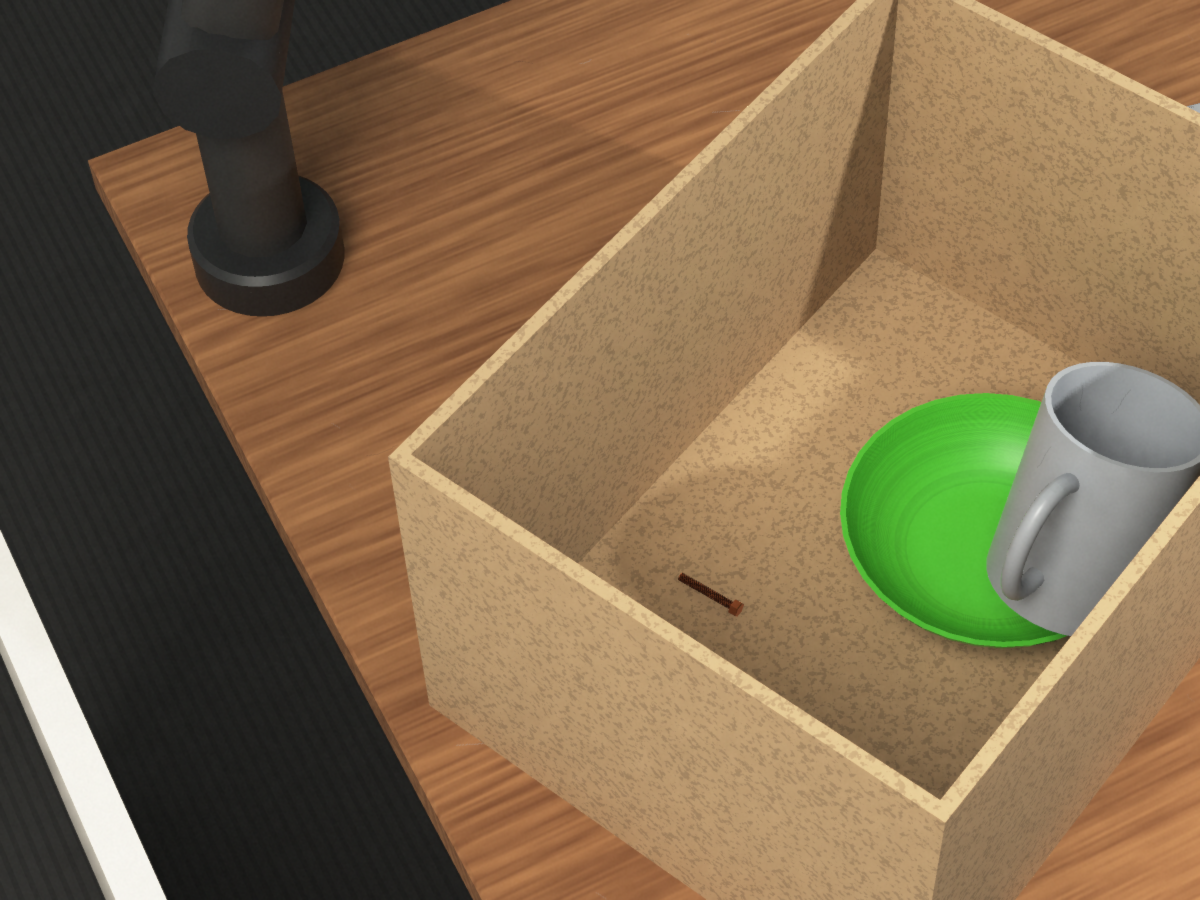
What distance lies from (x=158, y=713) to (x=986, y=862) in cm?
116.0

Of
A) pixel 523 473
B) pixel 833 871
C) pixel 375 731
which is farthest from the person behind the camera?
pixel 375 731

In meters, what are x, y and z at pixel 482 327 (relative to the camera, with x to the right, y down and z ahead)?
(-0.068, -0.071, 1.461)

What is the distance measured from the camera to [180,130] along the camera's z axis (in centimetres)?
155.9

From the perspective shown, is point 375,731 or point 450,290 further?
point 375,731

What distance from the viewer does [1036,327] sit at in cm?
143.3

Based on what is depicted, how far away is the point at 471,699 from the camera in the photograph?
126.9 cm

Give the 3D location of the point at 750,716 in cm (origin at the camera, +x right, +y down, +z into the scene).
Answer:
(6.4, 11.3, 107.1)

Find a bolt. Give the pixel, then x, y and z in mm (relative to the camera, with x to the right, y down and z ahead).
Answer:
[712,594], at (60, 76, 1338)

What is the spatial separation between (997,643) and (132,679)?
108.3 centimetres

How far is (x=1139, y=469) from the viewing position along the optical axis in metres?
1.188

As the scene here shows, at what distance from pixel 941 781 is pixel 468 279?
1.378 feet

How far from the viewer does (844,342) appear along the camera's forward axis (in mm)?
1442

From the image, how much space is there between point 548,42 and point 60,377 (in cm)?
92.8

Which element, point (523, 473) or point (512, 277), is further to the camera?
point (512, 277)

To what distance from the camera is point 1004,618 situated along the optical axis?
1325 millimetres

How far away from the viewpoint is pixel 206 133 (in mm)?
1352

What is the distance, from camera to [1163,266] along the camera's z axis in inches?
52.24
